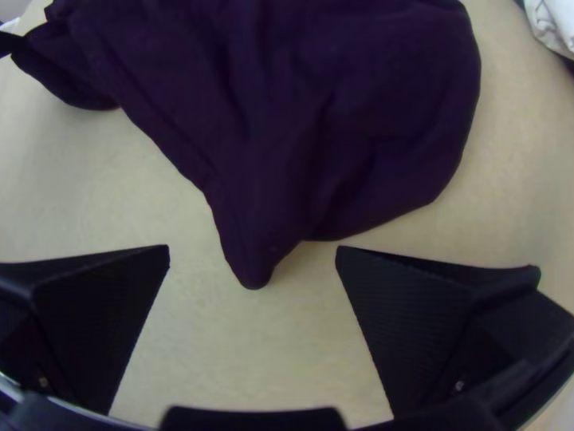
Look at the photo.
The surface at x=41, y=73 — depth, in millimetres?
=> 165 millimetres
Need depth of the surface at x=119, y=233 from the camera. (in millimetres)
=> 201 millimetres
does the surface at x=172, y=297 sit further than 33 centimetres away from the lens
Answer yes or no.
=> No
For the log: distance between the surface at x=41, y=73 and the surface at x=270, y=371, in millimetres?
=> 351 millimetres
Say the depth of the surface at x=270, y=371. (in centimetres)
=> 18.1 centimetres
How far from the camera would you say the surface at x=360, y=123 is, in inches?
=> 6.0 inches
